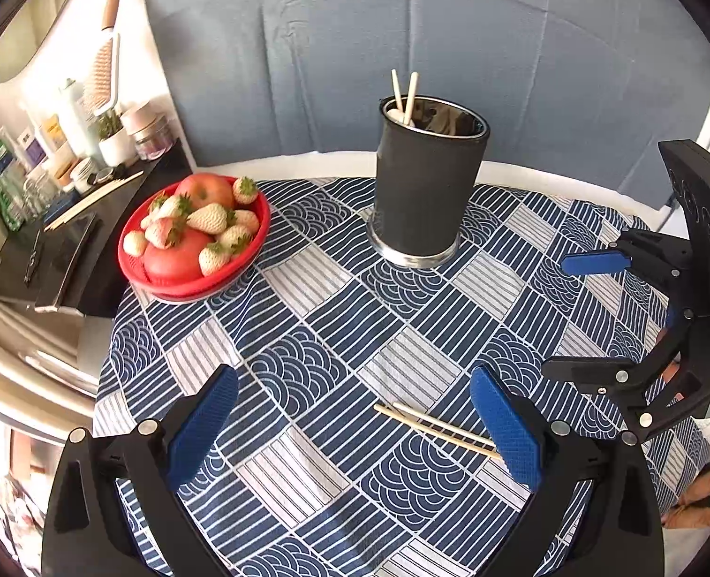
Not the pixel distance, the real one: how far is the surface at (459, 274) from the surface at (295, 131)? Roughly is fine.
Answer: Somewhere around 33 centimeters.
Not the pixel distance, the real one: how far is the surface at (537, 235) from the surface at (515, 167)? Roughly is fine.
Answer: Somewhere around 17 centimeters.
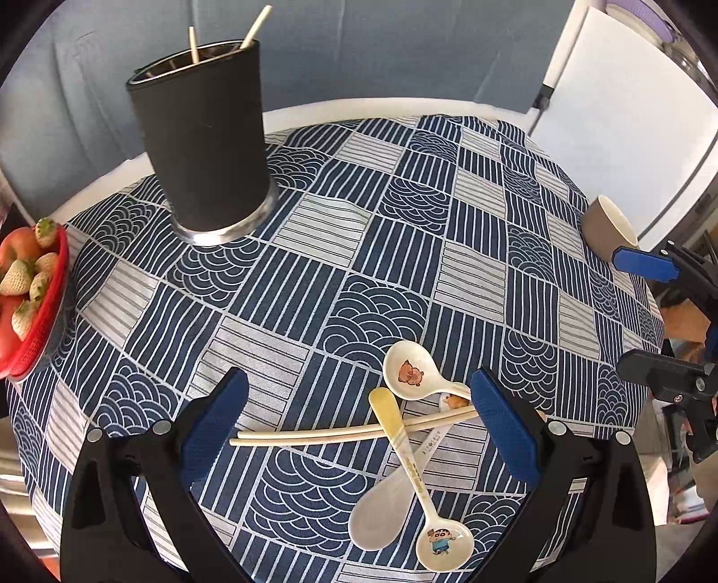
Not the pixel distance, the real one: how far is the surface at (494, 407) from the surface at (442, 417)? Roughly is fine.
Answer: Somewhere around 10 centimeters.
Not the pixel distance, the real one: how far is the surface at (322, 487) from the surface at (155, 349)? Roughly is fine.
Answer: Somewhere around 16 centimeters.
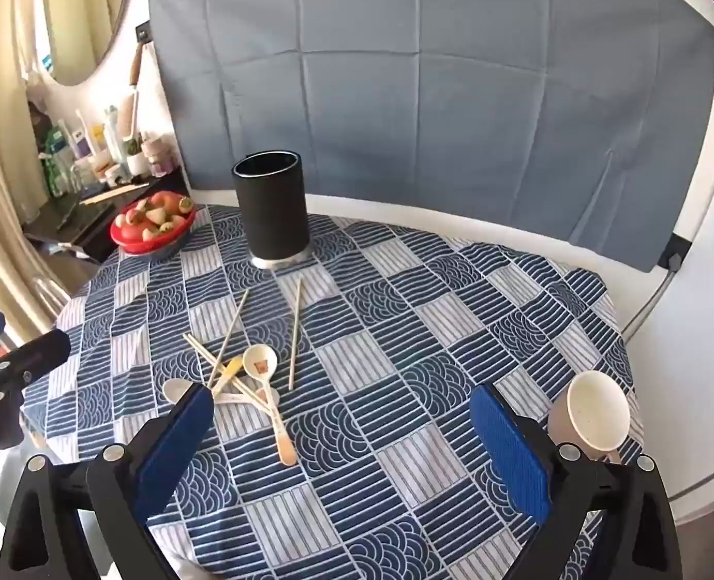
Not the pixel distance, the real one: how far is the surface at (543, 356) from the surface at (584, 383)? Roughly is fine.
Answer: Somewhere around 9 centimeters.
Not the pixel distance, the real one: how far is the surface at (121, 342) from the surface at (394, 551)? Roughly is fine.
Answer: Somewhere around 46 centimeters.
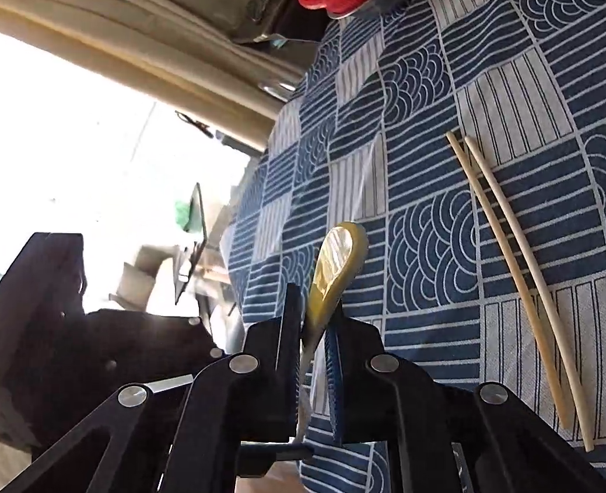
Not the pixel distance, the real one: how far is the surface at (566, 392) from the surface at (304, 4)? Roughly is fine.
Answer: Somewhere around 41 centimeters.
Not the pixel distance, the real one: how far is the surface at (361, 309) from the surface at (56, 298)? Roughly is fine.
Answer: Somewhere around 19 centimeters.
